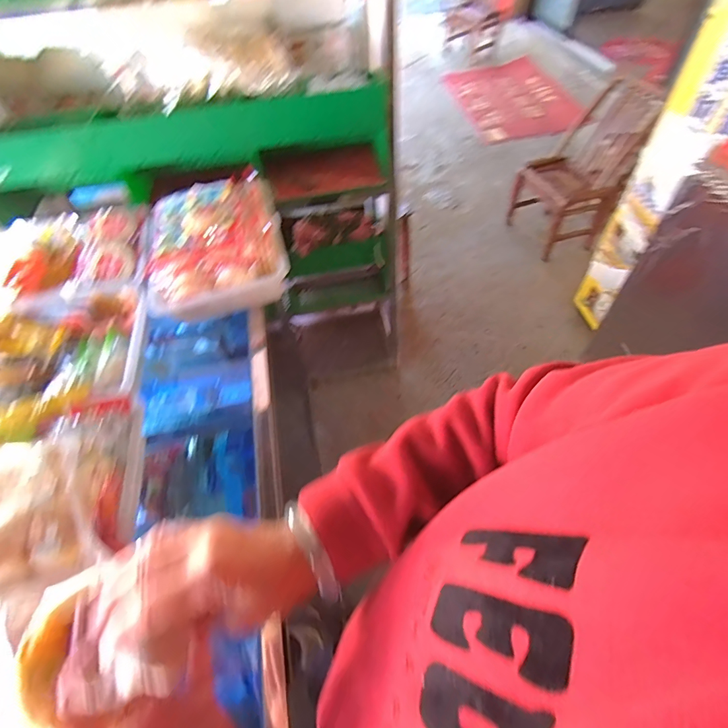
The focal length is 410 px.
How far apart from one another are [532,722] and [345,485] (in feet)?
0.586

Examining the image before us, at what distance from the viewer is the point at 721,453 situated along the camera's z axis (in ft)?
0.509

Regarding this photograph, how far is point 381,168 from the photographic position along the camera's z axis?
3.335 ft

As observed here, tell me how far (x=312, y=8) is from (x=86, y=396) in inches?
35.54

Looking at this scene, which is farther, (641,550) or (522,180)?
(522,180)

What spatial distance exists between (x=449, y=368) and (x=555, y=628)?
1.413 m

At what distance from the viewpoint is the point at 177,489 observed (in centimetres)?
70.7

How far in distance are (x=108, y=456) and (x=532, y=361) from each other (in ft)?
4.591

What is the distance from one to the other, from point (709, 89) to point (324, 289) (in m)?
1.136

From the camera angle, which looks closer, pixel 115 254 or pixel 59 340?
pixel 59 340

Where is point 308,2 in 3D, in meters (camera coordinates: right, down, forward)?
(-0.117, -0.757, 0.868)

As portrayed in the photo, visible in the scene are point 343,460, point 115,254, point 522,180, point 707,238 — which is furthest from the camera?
point 522,180

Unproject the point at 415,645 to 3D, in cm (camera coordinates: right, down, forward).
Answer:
(2.8, 15.5, 22.8)

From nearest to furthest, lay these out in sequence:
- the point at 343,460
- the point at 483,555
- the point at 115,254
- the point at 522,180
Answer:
the point at 483,555, the point at 343,460, the point at 115,254, the point at 522,180

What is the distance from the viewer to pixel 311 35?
935 mm

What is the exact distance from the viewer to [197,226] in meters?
0.780

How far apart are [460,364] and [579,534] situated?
1399 mm

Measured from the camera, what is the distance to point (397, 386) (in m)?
1.637

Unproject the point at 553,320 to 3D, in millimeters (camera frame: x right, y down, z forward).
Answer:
(777, -177, 1695)

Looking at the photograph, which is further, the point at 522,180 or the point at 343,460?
the point at 522,180

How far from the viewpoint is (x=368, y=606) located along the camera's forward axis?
12.00 inches

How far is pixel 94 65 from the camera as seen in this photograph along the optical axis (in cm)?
93.6

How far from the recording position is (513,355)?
155.9 centimetres
